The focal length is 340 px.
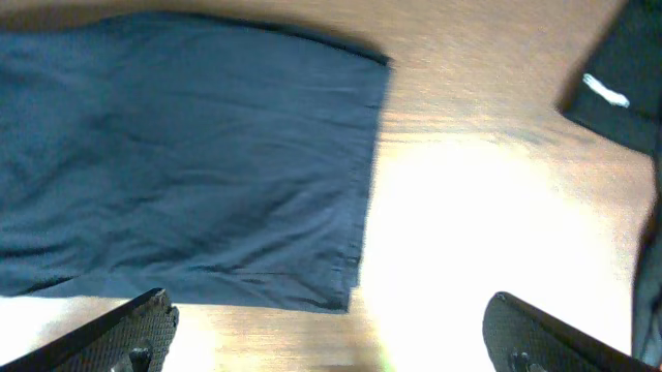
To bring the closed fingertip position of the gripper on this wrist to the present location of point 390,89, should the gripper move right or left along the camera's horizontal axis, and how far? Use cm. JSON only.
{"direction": "right", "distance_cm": 5.9}

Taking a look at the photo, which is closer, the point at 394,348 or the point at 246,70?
the point at 246,70

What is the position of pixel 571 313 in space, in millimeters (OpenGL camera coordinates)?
(289, -153, -394)

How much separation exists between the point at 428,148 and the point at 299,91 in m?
0.138

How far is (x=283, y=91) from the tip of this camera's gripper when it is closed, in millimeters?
255

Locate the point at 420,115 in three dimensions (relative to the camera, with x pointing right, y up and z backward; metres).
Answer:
(0.089, 0.068, -0.324)

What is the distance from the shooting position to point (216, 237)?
351mm

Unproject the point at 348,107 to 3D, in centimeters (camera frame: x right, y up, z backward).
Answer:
(1.9, 7.4, -32.0)

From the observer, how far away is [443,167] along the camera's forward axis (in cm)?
34.0

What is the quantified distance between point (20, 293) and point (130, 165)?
0.616ft

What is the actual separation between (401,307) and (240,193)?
224 mm

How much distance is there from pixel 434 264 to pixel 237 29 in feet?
1.018

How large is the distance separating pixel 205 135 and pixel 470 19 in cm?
26.8

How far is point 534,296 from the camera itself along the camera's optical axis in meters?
0.386

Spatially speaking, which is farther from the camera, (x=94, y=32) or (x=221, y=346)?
(x=221, y=346)

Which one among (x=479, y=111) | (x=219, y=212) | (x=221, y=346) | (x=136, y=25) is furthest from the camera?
(x=221, y=346)

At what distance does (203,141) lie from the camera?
1.069 feet

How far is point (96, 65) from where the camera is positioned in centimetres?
29.7

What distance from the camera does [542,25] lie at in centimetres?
30.3

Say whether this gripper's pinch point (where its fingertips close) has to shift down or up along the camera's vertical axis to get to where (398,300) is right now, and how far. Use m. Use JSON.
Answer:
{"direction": "down", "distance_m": 0.098}

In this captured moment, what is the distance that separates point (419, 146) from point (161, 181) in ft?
0.845

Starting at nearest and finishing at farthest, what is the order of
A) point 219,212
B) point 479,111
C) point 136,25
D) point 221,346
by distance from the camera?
point 136,25
point 479,111
point 219,212
point 221,346

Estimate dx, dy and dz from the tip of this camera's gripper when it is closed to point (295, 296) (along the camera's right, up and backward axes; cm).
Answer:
(-3.6, -8.8, -27.8)

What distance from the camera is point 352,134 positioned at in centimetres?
32.8

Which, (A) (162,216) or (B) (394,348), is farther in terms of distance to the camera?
(B) (394,348)

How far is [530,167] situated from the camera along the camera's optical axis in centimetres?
34.1

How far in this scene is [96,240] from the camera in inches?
13.33
